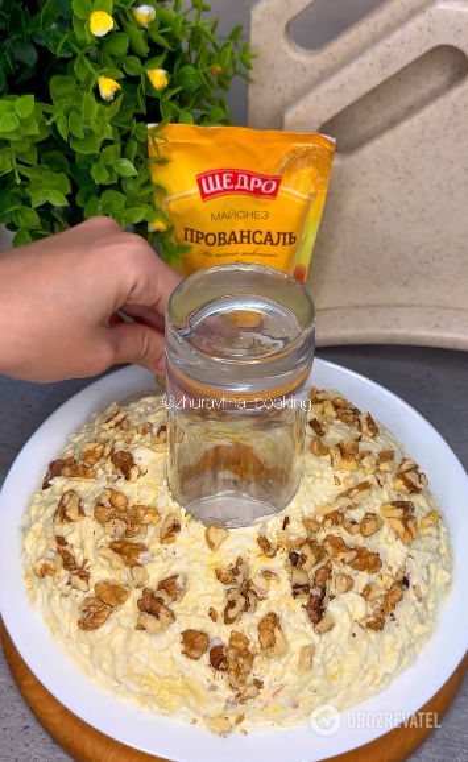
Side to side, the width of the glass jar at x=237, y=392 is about 2.7 inches.
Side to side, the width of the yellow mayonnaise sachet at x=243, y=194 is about 4.2 inches.
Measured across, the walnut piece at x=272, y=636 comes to 0.5 inches.
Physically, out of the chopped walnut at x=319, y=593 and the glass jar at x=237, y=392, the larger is the glass jar.
